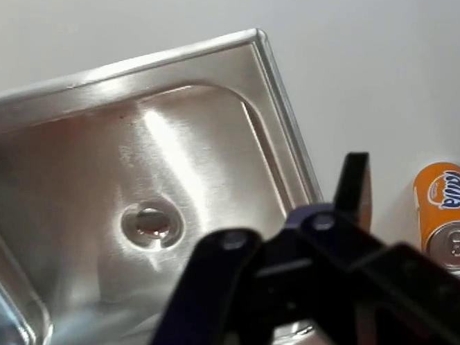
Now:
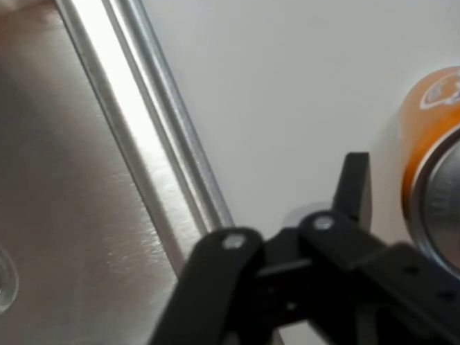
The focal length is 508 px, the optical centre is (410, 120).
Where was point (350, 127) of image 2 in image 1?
[379, 185]
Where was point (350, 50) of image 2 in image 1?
[382, 153]
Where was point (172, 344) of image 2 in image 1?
on the gripper
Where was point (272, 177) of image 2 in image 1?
hidden
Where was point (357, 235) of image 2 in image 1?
on the gripper
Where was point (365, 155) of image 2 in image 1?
on the gripper
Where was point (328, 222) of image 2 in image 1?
on the gripper
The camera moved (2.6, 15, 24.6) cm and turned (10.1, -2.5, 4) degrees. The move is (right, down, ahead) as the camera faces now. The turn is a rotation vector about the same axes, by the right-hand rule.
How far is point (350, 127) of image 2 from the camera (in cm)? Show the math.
Same point in image 1: (379, 185)
Lens distortion: small
Without the rotation = (379, 185) rotated by (-10.1, 2.5, -4) degrees = (408, 280)
Disparity in y = 280 - 127 = 153 px
Pixels from centre = 280 - 120 = 160 px
Depth = (focal length × move down - pixels from centre × move ahead) / disparity = (508 × 15 - 160 × 24.6) / 153 = (7620 - 3936) / 153 = 3684 / 153 = 24.1 cm
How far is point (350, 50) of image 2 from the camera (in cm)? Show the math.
Same point in image 1: (382, 153)
Lens distortion: small
Without the rotation = (382, 153) rotated by (-10.1, 2.5, -4) degrees = (409, 246)
Disparity in y = 246 - 50 = 196 px
Pixels from centre = 246 - 120 = 126 px
Depth = (focal length × move down - pixels from centre × move ahead) / disparity = (508 × 15 - 126 × 24.6) / 196 = (7620 - 3099.6) / 196 = 4520.4 / 196 = 23.1 cm
